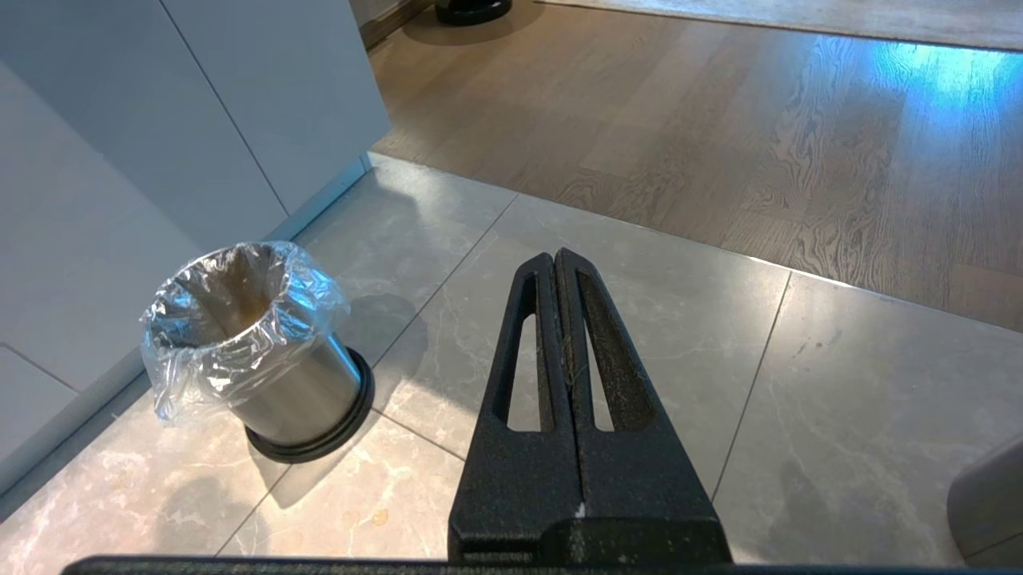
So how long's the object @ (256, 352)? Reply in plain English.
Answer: I'd guess 13.6in.
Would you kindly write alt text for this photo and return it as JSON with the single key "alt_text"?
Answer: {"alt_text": "View past a black gripper of a tiled floor, with a lined metal bin next to light-coloured cabinets and wood flooring in the background."}
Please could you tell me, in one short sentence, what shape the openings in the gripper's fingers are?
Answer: The openings are long and narrow, tapering towards the fingertips.
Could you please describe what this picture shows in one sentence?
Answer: A black two-fingered gripper points out over a grey tiled floor, with a plastic-lined metal trash bin beside pale cabinets on the left and a wood floor beyond.
